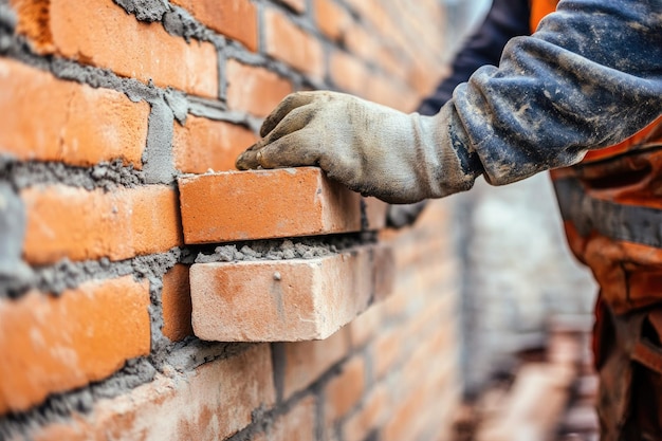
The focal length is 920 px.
**Question:** The work glove at (363,146): less than 180 cm from camera? True or false?
**Answer:** true

**Question:** Tell me how far into the scene the surface at (160,93) sits, measured from the camera. Answer in centimetres. Answer in a sentence.
**Answer:** Relative to the camera, the surface at (160,93) sits at a depth of 83.7 cm.

**Question:** What's the straight distance from the work glove at (363,146) over to the surface at (160,93)? Answer in centimetres. Answer in a sentence.
**Answer:** The estimated distance from the surface at (160,93) to the work glove at (363,146) is 19.1 cm.

**Question:** Compute the depth of the surface at (533,67) in camera coordinates. Answer in centimetres. Answer in a sentence.
**Answer:** In camera coordinates, the surface at (533,67) has a depth of 81.8 cm.

